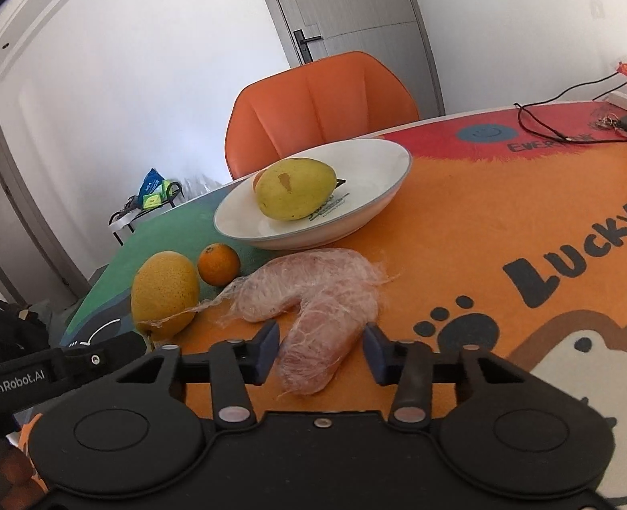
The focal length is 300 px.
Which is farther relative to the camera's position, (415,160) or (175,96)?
(175,96)

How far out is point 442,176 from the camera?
289 mm

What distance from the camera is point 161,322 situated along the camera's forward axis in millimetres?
193

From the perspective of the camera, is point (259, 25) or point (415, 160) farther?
point (259, 25)

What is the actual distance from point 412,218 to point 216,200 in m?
0.334

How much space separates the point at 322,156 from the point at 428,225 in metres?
0.180

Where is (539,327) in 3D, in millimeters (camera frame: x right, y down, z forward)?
(124, 40, 126)

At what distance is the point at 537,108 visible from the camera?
388mm

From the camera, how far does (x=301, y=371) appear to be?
0.147 m

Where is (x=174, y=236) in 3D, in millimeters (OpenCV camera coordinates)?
(-206, -27, 408)

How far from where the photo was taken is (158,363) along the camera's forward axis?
80mm

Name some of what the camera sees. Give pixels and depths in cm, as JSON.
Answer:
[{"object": "bowl", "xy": [379, 165], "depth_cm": 30.0}, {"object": "large yellow fruit", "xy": [165, 293], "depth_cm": 20.0}]

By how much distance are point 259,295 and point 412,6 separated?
6.562 feet

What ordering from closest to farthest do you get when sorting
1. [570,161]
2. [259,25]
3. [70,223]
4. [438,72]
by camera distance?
[570,161], [259,25], [438,72], [70,223]

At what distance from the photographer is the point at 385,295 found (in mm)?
190

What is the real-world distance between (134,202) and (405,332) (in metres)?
2.166

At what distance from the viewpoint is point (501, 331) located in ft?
0.448

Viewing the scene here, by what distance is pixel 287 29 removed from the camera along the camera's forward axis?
1.395 m
